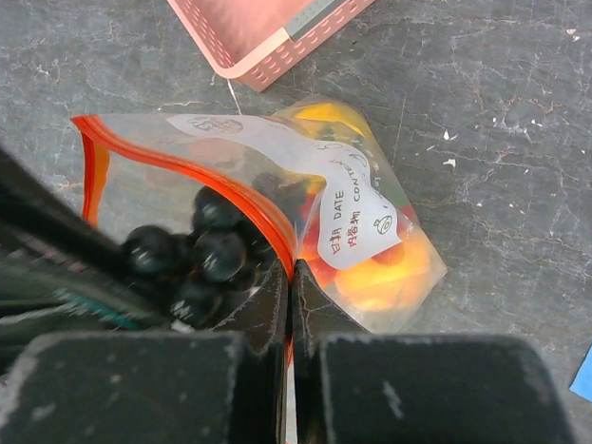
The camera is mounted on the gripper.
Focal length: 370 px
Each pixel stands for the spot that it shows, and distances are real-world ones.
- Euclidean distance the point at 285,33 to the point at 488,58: 19 cm
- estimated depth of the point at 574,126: 32 cm
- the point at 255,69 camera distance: 33 cm
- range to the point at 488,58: 33 cm
